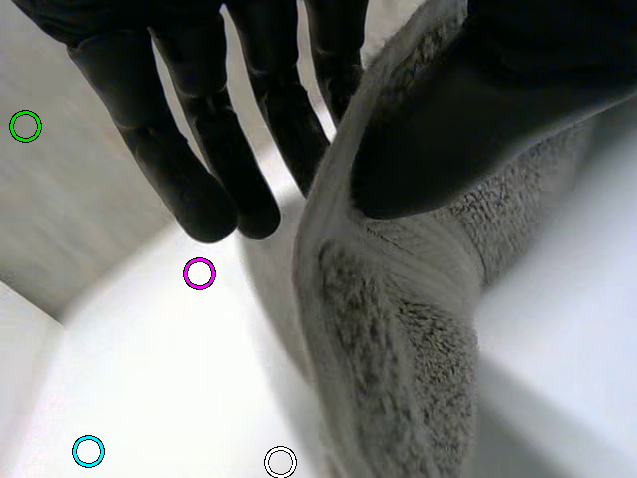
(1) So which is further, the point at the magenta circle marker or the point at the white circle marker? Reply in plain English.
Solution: Of the point at the magenta circle marker and the point at the white circle marker, the one sitting further away is the point at the magenta circle marker.
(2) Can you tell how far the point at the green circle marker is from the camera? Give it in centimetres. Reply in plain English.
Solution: The point at the green circle marker has a depth from the camera of 53.9 cm.
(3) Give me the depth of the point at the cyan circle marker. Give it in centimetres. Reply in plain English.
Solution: The distance from the camera to the point at the cyan circle marker is 29.4 cm.
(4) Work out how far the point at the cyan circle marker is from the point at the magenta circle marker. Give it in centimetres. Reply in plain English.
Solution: The point at the cyan circle marker and the point at the magenta circle marker sit about 18.4 cm from each other.
